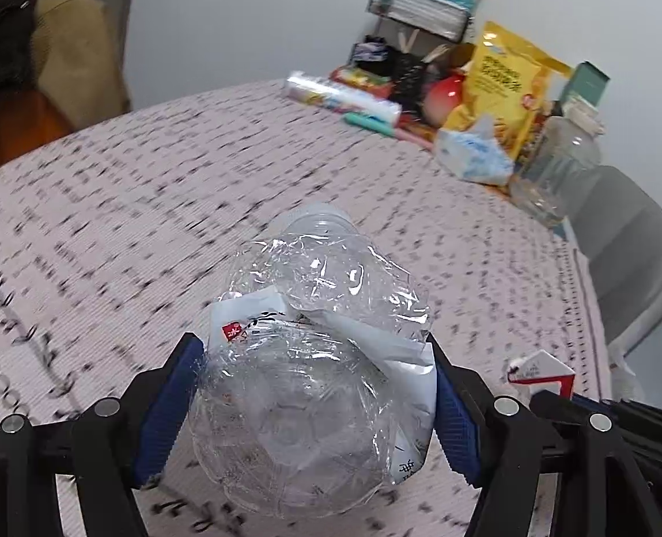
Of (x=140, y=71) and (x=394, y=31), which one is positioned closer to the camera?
(x=394, y=31)

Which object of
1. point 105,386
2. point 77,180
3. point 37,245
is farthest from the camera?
point 77,180

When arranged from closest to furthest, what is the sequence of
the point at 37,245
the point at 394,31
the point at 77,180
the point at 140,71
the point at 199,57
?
1. the point at 37,245
2. the point at 77,180
3. the point at 394,31
4. the point at 199,57
5. the point at 140,71

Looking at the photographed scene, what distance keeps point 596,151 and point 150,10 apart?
5.693 feet

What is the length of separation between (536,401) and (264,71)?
126.7cm

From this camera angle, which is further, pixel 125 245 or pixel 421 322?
pixel 125 245

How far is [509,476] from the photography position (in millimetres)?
56

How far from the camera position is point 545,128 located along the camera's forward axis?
0.490 meters

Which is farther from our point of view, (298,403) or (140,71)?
(140,71)

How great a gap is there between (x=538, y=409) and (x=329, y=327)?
0.549ft

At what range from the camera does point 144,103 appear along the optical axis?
4.689 ft

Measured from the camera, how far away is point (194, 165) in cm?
33.4

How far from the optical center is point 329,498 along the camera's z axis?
98 mm

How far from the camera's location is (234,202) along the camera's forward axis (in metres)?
0.311

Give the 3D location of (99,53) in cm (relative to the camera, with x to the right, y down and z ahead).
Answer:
(-38.7, -36.2, 42.2)

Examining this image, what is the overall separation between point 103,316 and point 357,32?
3.510ft

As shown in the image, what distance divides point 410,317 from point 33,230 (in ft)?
0.922

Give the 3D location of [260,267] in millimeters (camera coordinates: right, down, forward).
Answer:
(-23, 0, 114)

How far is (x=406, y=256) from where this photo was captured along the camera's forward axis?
34.0 centimetres

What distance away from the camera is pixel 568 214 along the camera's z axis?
829 mm

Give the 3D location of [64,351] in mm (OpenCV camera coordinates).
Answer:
(-156, 53, 162)

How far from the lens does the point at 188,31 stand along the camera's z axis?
1.128m

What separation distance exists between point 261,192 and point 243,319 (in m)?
0.254
